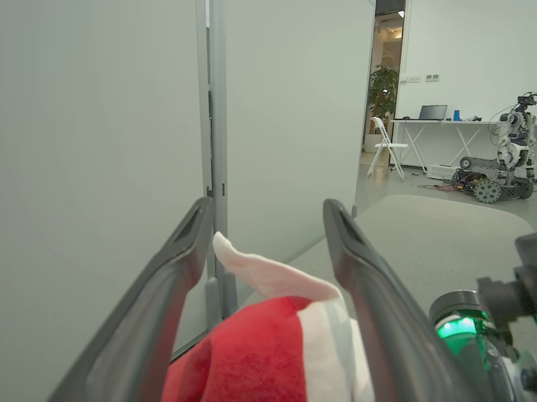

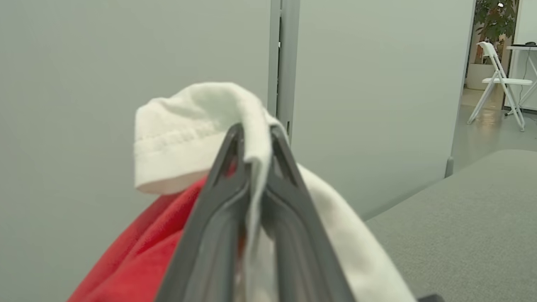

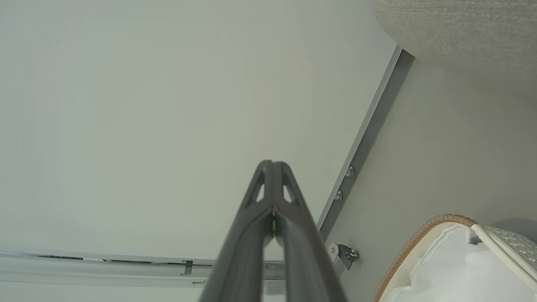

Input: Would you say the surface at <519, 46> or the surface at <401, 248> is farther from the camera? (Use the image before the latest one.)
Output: surface at <519, 46>
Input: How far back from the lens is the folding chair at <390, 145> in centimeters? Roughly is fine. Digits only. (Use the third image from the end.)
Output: 376
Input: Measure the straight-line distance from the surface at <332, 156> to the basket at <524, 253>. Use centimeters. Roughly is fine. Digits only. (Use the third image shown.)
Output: 49
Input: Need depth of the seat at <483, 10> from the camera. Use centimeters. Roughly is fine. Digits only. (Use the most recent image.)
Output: 18
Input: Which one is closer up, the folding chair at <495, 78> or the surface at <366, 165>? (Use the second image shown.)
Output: surface at <366, 165>
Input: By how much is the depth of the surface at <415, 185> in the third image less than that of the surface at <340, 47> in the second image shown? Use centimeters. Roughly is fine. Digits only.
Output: 26
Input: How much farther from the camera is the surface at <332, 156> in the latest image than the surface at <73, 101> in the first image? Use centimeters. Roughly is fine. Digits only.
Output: 33
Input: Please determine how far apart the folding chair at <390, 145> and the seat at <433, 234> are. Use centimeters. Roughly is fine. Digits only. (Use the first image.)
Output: 334
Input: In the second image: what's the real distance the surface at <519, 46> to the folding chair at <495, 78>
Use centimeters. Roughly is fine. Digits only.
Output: 66
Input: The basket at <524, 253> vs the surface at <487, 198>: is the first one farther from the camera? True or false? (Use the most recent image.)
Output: False
